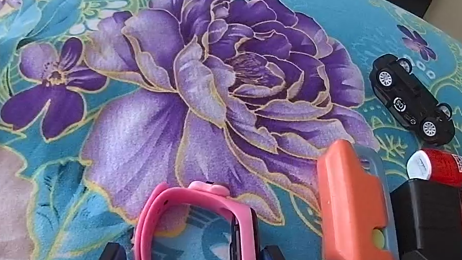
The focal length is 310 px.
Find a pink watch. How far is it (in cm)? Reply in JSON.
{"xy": [202, 194], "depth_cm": 13.3}
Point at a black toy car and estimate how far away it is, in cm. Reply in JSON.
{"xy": [396, 88], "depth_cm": 16.5}
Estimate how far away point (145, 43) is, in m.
0.19
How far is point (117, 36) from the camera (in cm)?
19.5
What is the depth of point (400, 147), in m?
0.17
